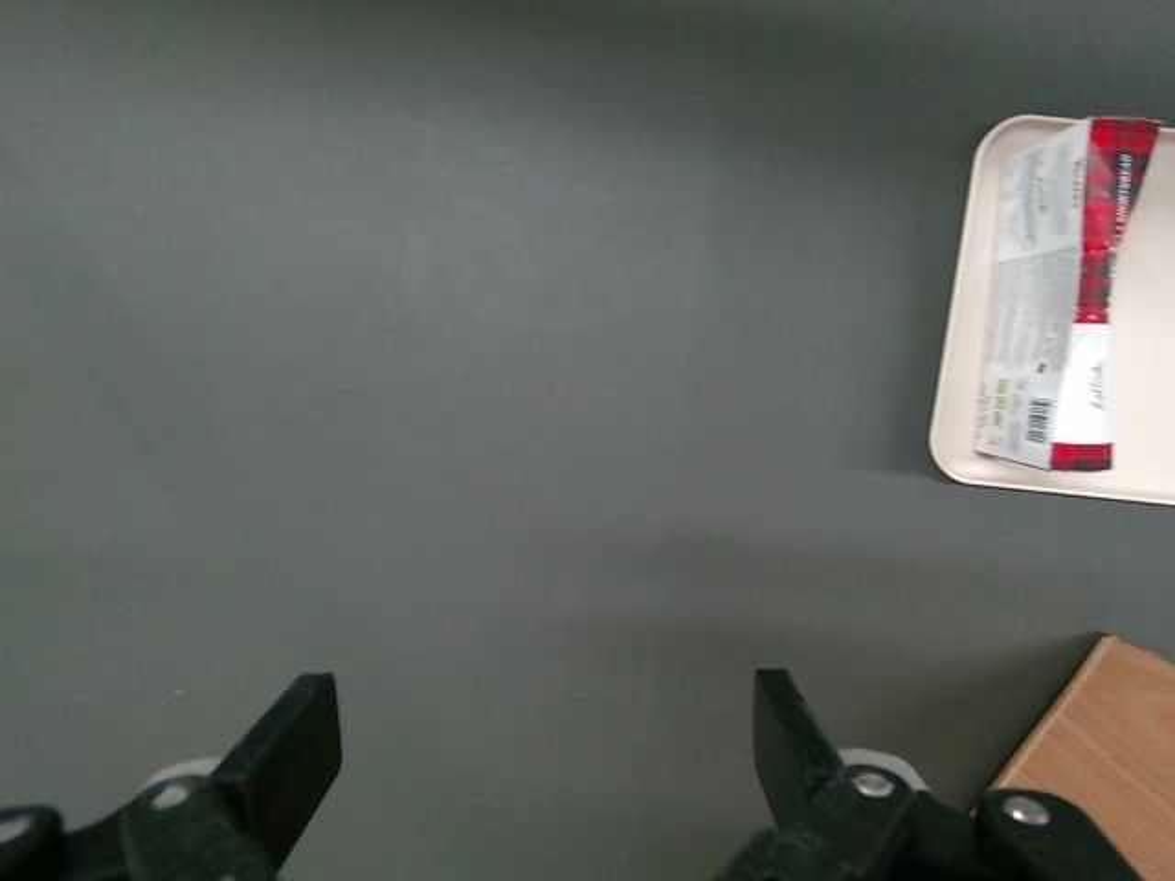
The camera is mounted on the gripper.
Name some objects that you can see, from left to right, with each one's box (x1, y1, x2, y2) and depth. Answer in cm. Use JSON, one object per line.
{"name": "white plastic tray", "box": [931, 116, 1175, 505], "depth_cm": 51.4}
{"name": "red plaid box", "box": [975, 117, 1158, 472], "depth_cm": 43.4}
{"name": "brown wooden board", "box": [993, 635, 1175, 881], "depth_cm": 49.5}

